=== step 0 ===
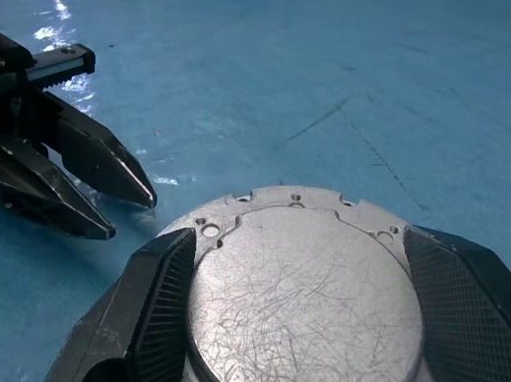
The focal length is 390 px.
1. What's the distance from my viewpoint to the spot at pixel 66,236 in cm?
16.2cm
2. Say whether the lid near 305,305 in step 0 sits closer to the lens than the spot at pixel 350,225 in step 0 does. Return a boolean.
True
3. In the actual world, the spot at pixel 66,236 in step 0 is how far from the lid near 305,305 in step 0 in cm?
11.6cm
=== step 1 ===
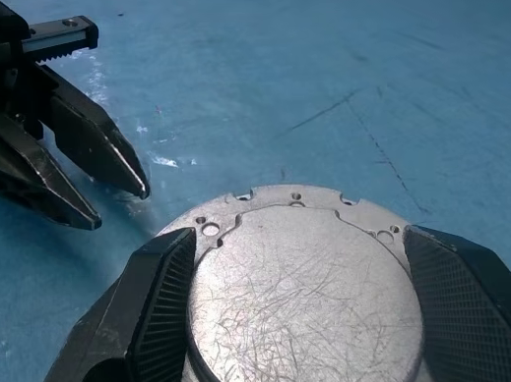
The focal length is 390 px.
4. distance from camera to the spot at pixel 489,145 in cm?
20.6cm
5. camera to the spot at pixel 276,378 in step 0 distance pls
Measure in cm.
7.8cm
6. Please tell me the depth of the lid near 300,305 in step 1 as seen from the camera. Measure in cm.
9.1cm
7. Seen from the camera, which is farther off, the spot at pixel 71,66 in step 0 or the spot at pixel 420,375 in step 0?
The spot at pixel 71,66 in step 0
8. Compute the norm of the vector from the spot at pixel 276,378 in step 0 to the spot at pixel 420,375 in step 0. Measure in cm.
3.1cm
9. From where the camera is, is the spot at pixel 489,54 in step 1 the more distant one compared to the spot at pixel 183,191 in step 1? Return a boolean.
True
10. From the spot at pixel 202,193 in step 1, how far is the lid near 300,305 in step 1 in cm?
9.6cm
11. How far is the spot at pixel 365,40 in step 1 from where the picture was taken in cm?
29.0cm
